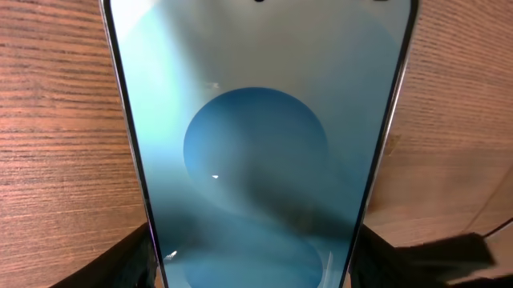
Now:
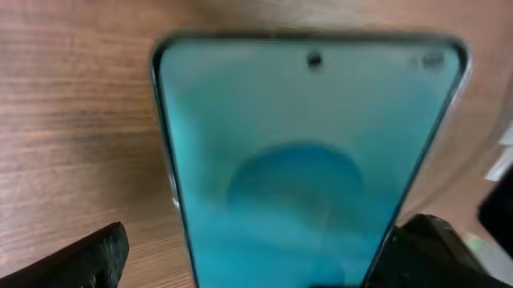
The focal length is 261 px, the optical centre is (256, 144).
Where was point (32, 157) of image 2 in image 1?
[112, 169]
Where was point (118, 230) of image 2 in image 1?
on the gripper
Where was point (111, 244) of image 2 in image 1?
on the gripper
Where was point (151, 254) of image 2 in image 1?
hidden
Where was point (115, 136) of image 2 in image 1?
hidden
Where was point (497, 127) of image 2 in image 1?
out of view
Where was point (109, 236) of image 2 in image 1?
on the gripper
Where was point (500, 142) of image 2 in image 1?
out of view
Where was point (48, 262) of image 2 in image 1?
on the gripper
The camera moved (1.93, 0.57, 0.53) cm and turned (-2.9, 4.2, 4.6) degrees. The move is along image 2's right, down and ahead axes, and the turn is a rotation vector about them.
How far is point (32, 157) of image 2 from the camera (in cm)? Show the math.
Same point in image 1: (112, 169)
Lens distortion: small
Corrected for the turn = (112, 169) rotated by (2.9, -4.2, -4.6) degrees = (89, 169)
Parallax in x = 89 − 32 = 57 px
Pixels from centre = 89 − 256 = -167 px
Depth = (focal length × move right − pixels from centre × move ahead) / parallax = (261 × 1.93 − (-167) × 0.53) / 57 = (503.73 − (-88.51)) / 57 = 592.24 / 57 = 10.4 cm
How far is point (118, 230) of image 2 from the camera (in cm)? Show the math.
Same point in image 1: it moves with the camera, so can't triangulate
Depth ≈ 8.8 cm
